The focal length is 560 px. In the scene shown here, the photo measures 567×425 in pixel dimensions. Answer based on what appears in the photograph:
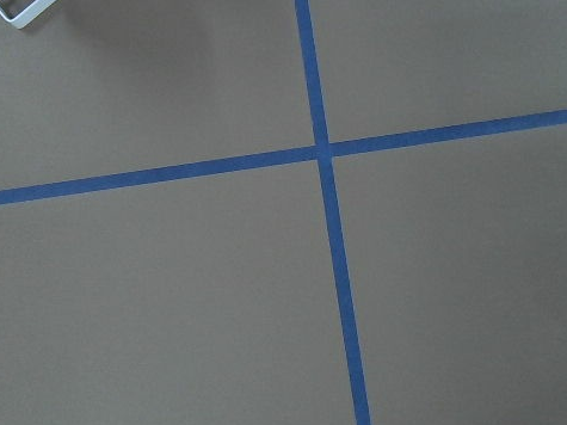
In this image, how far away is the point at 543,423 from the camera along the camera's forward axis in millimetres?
393

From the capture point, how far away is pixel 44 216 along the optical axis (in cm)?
39.5

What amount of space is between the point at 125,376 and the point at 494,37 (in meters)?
0.35

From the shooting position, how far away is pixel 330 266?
39.4 centimetres

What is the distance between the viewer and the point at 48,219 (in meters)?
0.40

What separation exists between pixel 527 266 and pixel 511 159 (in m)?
0.08

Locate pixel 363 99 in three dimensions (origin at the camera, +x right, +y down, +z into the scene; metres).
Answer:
(0.057, -0.081, 0.395)

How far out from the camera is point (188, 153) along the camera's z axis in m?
0.40

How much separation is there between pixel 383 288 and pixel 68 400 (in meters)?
0.24

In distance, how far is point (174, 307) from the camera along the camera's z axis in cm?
39.4

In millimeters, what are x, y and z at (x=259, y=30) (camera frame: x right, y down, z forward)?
(-17, -131, 396)

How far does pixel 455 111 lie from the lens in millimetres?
394

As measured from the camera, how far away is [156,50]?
396 millimetres

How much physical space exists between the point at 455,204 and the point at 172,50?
0.23 meters

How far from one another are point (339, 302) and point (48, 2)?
0.30m

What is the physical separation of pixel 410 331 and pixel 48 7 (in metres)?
0.35

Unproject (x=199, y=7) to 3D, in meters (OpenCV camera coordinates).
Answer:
(-0.060, -0.148, 0.396)

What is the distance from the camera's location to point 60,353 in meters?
0.39
